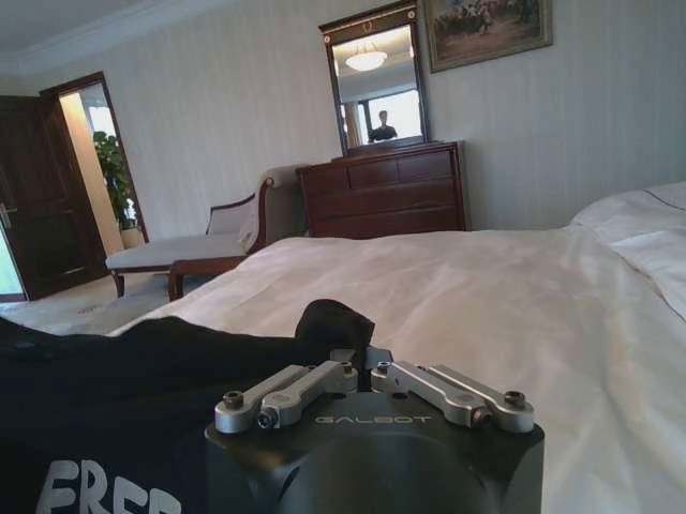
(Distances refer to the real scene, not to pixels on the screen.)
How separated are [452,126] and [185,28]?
2430 mm

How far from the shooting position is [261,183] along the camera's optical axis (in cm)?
292.5

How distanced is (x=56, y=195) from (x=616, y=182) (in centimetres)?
510.8

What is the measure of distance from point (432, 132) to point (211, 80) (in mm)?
1970

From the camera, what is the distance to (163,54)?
12.208ft

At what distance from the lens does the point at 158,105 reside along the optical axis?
3901mm

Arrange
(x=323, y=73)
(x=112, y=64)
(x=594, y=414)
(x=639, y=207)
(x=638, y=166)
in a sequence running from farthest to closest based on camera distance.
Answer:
1. (x=112, y=64)
2. (x=323, y=73)
3. (x=638, y=166)
4. (x=639, y=207)
5. (x=594, y=414)

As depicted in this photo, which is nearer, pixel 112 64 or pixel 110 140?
pixel 112 64

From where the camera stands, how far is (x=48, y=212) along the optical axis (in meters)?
4.303

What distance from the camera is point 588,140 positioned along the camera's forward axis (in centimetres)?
280.7

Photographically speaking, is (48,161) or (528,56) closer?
(528,56)

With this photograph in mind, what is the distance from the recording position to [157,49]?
373.2 centimetres

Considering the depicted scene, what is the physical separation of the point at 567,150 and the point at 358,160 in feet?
4.725

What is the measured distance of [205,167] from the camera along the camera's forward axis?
3905 mm

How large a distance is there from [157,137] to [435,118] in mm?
2631

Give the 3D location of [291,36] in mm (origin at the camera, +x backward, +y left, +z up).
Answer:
(-3281, 373, 1763)

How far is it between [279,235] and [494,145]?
5.606 feet

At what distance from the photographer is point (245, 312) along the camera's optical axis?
86.1cm

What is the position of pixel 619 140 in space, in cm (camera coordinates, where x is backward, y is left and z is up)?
(-275.0, -185.8, 79.4)

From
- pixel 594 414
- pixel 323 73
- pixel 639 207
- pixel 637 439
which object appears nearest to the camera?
pixel 637 439

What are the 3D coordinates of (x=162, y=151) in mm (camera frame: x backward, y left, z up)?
(-4032, 1700, 1054)

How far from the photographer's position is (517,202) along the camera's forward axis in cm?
306.4

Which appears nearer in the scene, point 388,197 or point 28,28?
point 388,197
